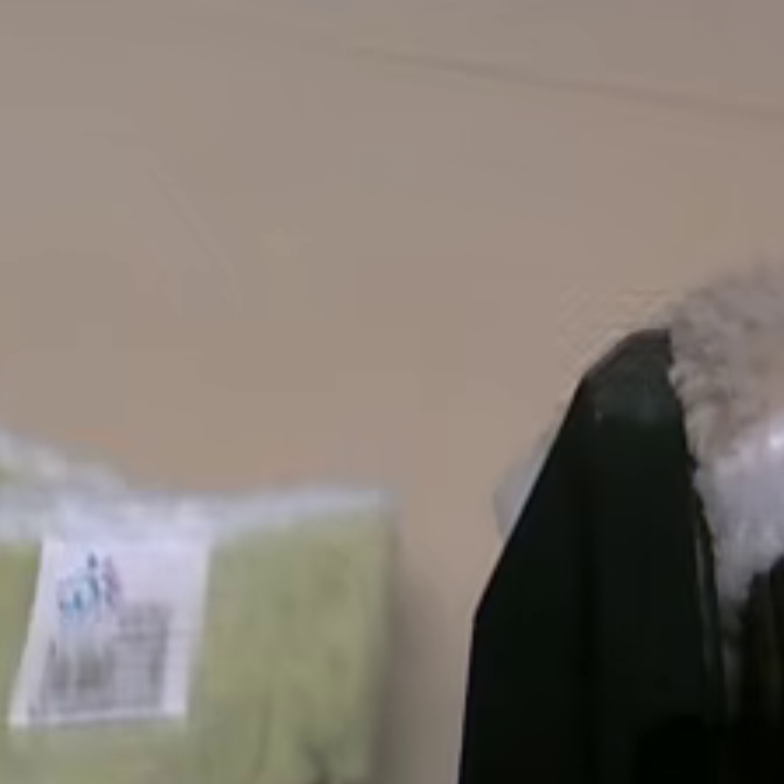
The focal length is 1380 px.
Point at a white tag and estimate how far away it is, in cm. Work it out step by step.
Location: (120, 600)
Opposite edges: (29, 631), (197, 631)
Apparent size = 197 - 29 = 168 px
Actual size ~ 2.3 cm
Distance = focal length * actual size / apparent size = 1380 * 2.3 / 168 = 18.9 cm
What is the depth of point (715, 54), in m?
0.401
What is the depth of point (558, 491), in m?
0.096
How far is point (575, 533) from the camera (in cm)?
9.1
